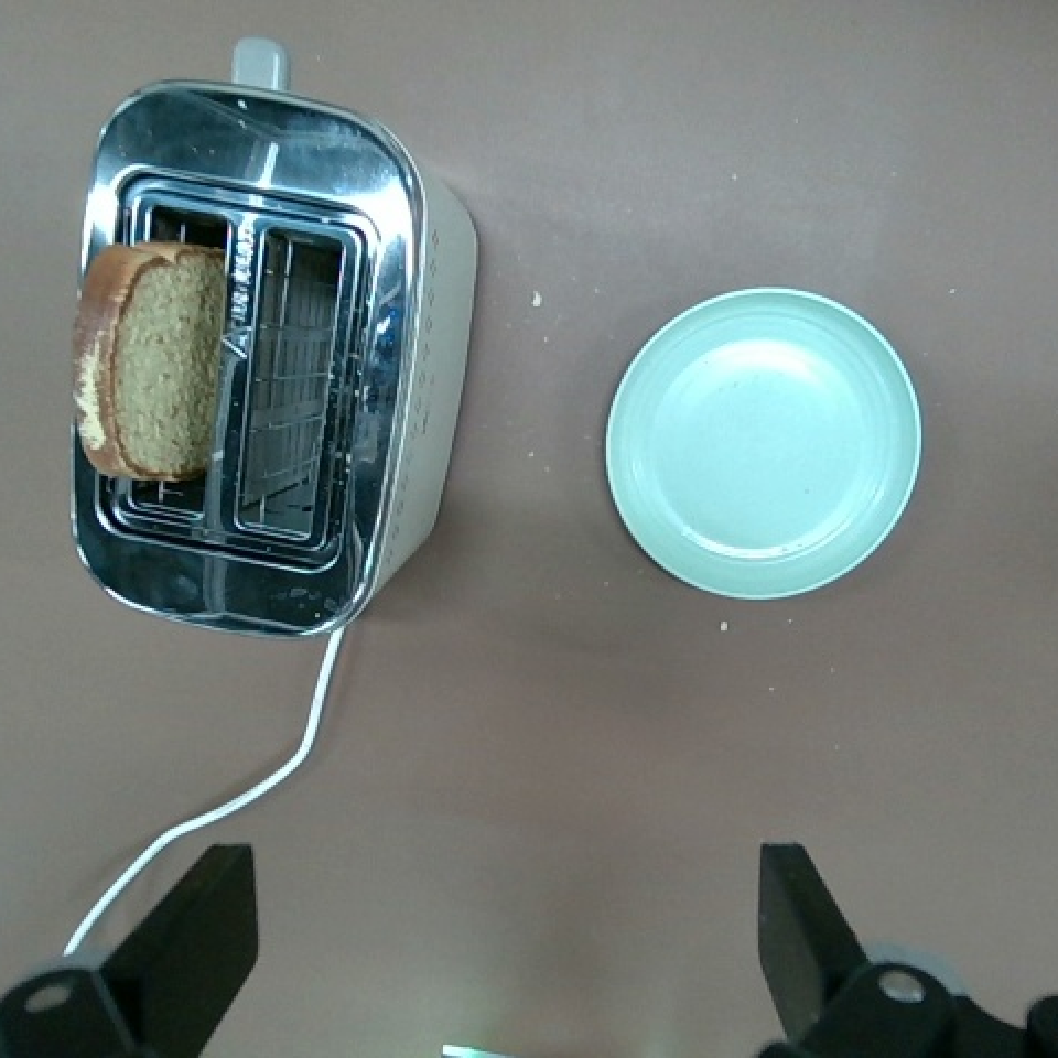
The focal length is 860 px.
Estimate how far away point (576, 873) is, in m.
0.643
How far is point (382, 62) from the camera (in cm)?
52.3
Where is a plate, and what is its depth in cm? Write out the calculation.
Location: (765, 413)
Edges: (607, 444), (920, 444)
Apparent size = 920 − 607 = 313 px
Real size ≈ 19.8 cm
Distance from the camera = focal length × real size / apparent size = 860 × 19.8 / 313 = 54.4 cm
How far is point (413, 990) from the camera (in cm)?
67.2
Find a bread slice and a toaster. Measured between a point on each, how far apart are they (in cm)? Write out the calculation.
Bread slice: at (148, 325), depth ≈ 35.9 cm
Toaster: at (349, 247), depth ≈ 37.2 cm
Gap in the image plane ≈ 9.0 cm
Depth gap = 37.2 − 35.9 = 1.3 cm
Total distance = √(gap in the image plane² + depth gap²) = √(9.0² + 1.3²) = 9.1 cm
